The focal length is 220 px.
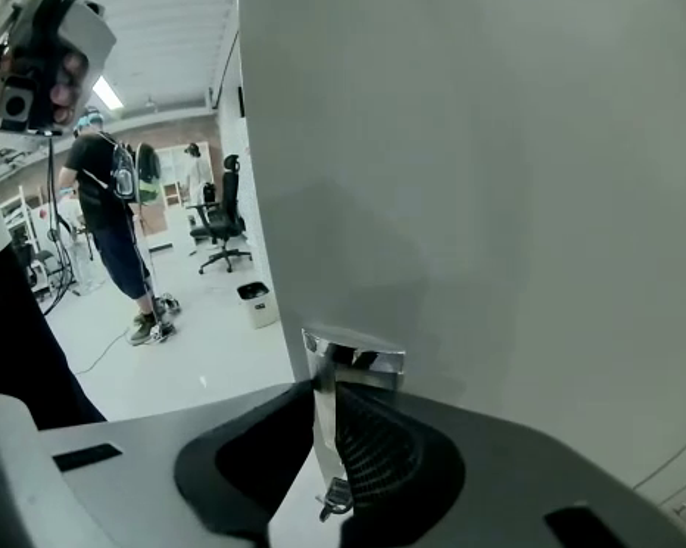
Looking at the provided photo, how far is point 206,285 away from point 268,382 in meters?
1.51

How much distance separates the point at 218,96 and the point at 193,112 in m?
0.59

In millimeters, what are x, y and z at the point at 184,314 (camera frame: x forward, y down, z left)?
(1542, 328, 1279)

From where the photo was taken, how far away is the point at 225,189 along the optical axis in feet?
7.13

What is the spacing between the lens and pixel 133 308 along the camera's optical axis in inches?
64.41

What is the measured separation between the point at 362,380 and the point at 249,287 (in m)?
1.54

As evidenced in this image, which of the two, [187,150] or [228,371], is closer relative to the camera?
[228,371]

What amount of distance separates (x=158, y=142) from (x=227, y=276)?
3399mm

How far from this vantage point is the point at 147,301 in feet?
4.03

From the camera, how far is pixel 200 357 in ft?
3.70

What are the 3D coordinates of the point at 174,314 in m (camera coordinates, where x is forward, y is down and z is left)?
(1.536, 0.333, 1.386)

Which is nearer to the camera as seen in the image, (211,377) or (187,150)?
(211,377)

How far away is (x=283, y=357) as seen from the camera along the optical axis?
3.810 feet

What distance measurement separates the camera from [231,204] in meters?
2.26

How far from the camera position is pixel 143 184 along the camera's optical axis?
38.73 inches

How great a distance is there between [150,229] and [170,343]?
3.54m

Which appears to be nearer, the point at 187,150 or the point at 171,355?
the point at 171,355

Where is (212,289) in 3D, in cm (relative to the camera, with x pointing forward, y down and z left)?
(193.5, 14.7, 125.0)

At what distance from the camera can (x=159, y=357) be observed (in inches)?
43.02

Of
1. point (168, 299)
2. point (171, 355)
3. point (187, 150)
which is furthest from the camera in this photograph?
point (187, 150)

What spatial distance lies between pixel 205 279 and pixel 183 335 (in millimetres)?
1027

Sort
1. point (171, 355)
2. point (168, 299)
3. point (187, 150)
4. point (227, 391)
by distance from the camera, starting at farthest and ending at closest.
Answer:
point (187, 150)
point (168, 299)
point (171, 355)
point (227, 391)

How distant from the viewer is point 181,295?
1.85m
